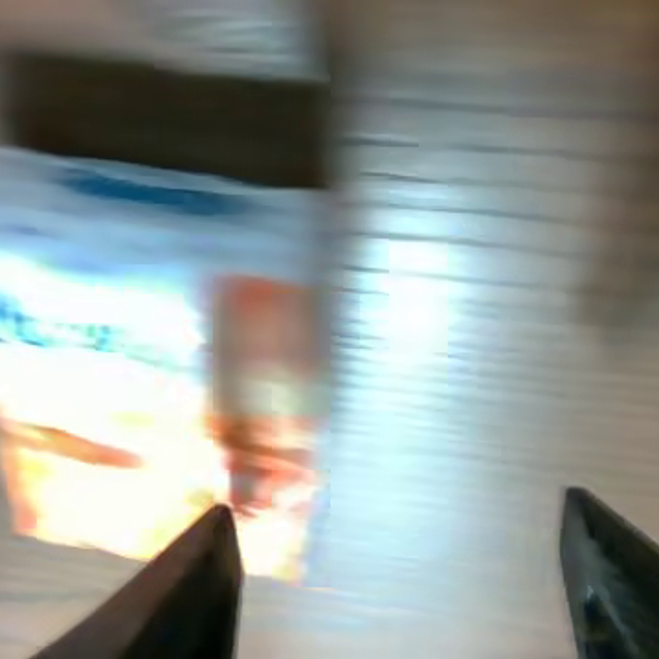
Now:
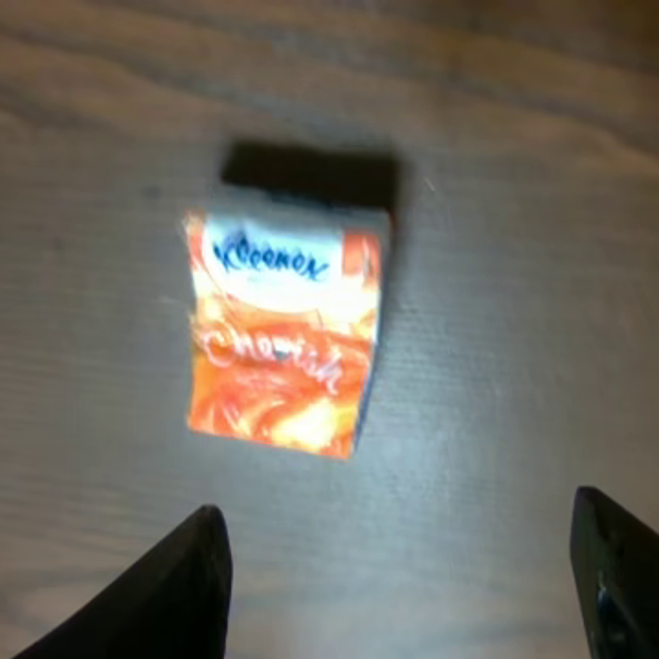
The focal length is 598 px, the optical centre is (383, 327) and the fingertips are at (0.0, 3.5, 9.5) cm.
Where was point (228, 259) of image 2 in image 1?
out of view
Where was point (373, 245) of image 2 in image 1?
[283, 300]
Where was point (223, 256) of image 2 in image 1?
out of view
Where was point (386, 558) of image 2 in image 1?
[377, 612]
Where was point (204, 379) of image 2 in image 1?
[24, 473]
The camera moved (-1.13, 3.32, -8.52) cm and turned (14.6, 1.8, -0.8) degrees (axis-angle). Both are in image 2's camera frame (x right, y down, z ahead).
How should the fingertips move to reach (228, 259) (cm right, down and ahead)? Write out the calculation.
In image 1: out of view, so can't triangulate
Estimated depth ≈ 15.5 cm
Right of the camera = (x - centre x) * depth / focal length = (228 - 383) * 15.5 / 598 = -4.0 cm
Down from the camera = (y - centre y) * depth / focal length = (259 - 327) * 15.5 / 598 = -1.8 cm
Offset = (right, down, depth) - fingertips = (-4.0, -1.8, 15.5) - (0.0, 3.5, 9.5) = (-4.0, -5.3, 6.0) cm
Between the fingers? no
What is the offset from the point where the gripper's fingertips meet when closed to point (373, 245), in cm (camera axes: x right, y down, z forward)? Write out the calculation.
In image 1: (283, 300)
Lens distortion: small
Corrected for the turn = (283, 300) rotated by (-14.6, -1.8, 0.8) degrees = (260, 453)
Shift in y = 453 - 245 = 208 px
Pixels from centre = 453 - 327 = 126 px
Depth = (focal length * move down - pixels from centre * move ahead) / shift = (598 * 3.32 - 126 * (-8.52)) / 208 = (1985.36 - (-1073.52)) / 208 = 3058.88 / 208 = 14.7 cm
Right of the camera = (x - centre x) * depth / focal length = (373 - 383) * 14.7 / 598 = -0.2 cm
Down from the camera = (y - centre y) * depth / focal length = (245 - 327) * 14.7 / 598 = -2.0 cm
Offset = (right, down, depth) - fingertips = (-0.2, -2.0, 14.7) - (0.0, 3.5, 9.5) = (-0.2, -5.5, 5.2) cm
Between the fingers? no
